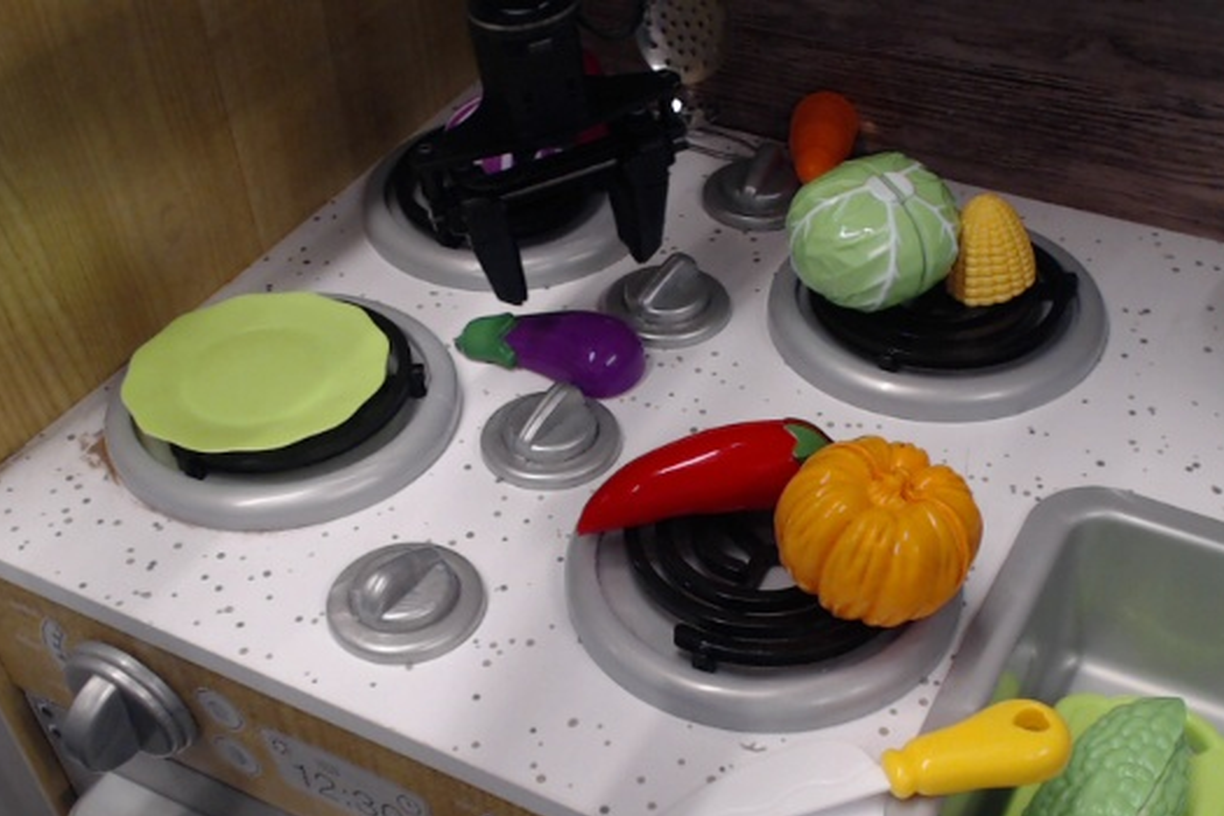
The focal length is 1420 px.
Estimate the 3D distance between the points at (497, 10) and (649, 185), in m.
0.090
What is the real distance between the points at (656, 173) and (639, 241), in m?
0.033
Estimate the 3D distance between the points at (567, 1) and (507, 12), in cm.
2.1
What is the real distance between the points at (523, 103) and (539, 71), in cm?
1.3
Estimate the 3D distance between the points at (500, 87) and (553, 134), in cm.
2.4
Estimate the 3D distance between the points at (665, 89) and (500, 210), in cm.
7.5
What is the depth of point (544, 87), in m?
0.491
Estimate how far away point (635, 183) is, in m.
0.531
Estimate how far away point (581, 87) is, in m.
0.497
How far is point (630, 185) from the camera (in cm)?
53.9
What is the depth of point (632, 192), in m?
0.539
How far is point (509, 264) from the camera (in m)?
0.534
